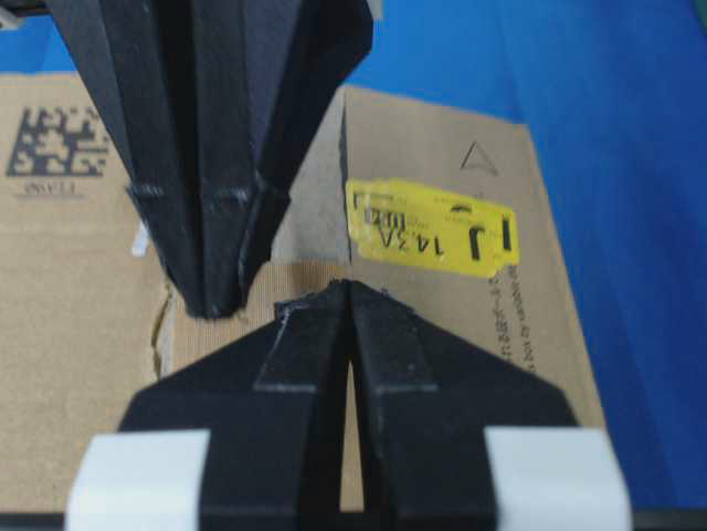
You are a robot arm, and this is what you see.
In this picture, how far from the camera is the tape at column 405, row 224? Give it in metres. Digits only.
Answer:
0.234
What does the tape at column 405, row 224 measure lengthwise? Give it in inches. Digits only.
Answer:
2.4
